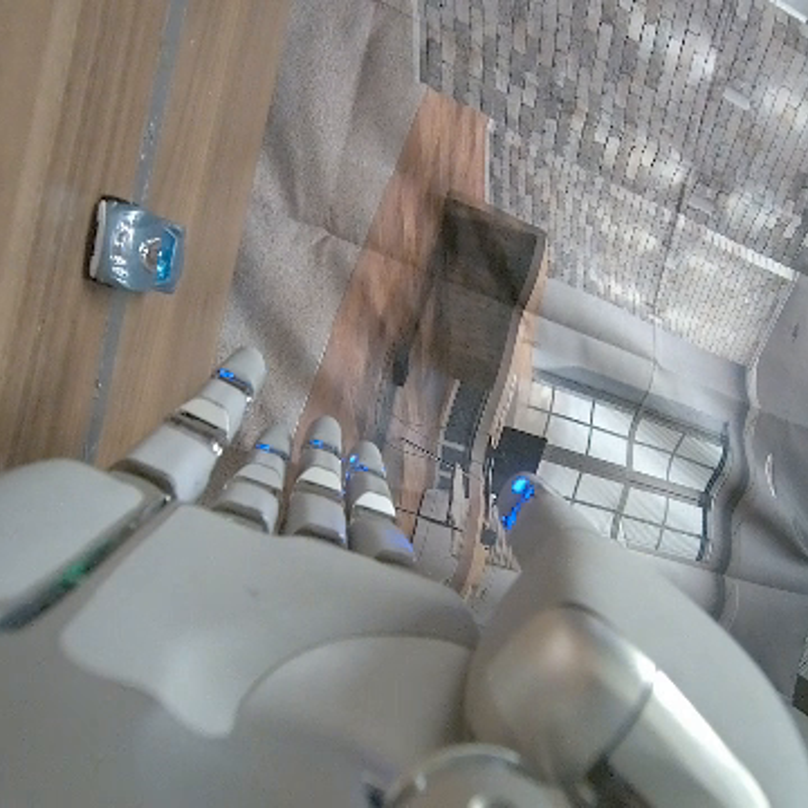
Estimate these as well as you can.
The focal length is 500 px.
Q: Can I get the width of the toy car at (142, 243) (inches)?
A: About 1.2 in.
